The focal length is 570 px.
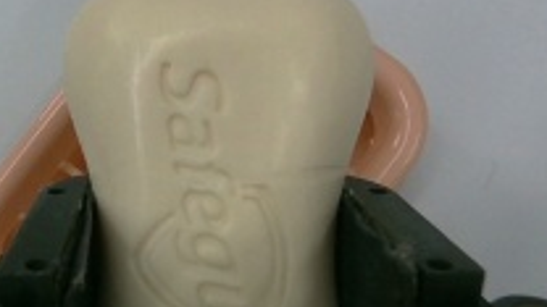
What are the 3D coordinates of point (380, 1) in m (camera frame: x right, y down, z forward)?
(0.031, -0.047, 0.186)

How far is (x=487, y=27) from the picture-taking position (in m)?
0.183

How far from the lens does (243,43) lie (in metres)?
0.083

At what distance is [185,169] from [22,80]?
130 mm

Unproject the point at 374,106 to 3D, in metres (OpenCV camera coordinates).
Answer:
(0.025, -0.012, 0.153)

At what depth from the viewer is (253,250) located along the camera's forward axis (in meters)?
0.084

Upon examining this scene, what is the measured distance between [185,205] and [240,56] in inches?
0.91

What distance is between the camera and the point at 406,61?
182 mm

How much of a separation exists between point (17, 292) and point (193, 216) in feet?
0.089

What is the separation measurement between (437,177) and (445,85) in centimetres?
2.7

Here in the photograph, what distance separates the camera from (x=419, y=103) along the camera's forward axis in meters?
0.146

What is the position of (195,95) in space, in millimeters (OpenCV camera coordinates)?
(-11, -8, 83)

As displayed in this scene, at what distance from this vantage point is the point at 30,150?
152mm

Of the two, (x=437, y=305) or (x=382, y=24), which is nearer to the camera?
(x=437, y=305)

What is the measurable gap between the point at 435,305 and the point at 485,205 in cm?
10.8

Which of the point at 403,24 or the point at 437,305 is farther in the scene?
the point at 403,24

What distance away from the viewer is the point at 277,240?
0.085 metres

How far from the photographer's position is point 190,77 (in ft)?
0.270

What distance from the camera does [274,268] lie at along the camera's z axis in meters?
0.085
